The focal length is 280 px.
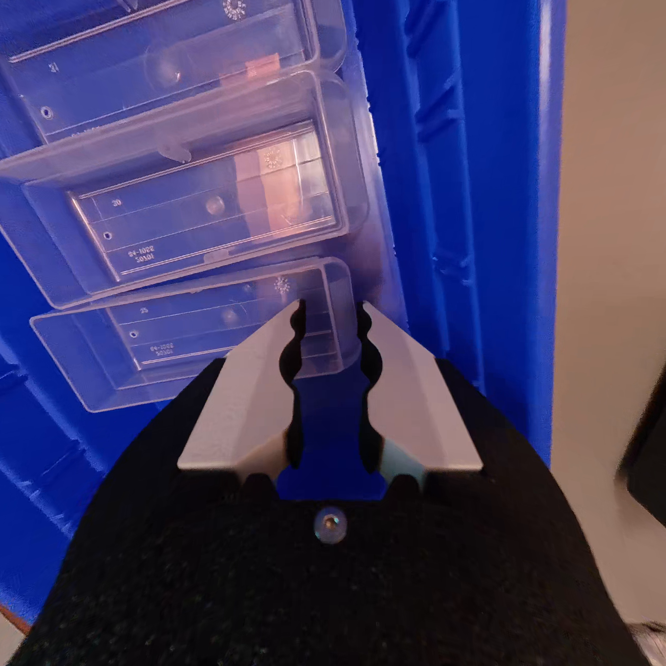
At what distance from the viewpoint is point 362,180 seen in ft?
0.39

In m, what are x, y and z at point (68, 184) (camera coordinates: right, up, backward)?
(-0.130, 0.073, -0.137)

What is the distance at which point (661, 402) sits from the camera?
7.96 inches

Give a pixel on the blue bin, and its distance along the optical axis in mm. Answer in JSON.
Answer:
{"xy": [504, 216], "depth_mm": 69}

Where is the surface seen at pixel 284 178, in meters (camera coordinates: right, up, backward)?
(-0.025, 0.079, -0.143)

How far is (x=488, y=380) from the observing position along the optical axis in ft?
0.32

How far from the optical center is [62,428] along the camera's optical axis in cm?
14.1

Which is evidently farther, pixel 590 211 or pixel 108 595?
pixel 590 211

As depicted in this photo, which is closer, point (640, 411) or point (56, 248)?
point (56, 248)

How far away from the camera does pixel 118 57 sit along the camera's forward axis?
0.12 m

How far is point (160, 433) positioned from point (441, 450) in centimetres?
6.9

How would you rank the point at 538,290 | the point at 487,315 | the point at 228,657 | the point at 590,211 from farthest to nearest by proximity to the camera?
the point at 590,211
the point at 487,315
the point at 538,290
the point at 228,657

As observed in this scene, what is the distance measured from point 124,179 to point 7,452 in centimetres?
13.5

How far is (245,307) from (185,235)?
0.162ft

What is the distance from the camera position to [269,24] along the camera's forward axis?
0.401ft

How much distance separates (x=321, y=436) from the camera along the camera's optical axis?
0.690 ft

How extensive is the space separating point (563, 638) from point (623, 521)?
13.33 inches

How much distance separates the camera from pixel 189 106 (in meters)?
0.10
